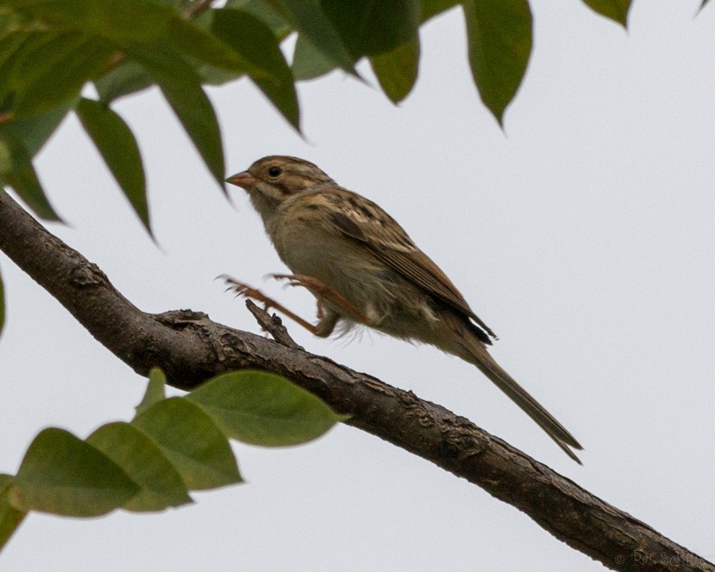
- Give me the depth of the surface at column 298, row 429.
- around 22.6 cm
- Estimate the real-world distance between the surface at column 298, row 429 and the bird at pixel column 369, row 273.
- around 22.8 cm
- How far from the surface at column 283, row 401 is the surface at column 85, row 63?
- around 5.6 cm
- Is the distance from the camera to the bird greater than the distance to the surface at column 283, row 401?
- yes
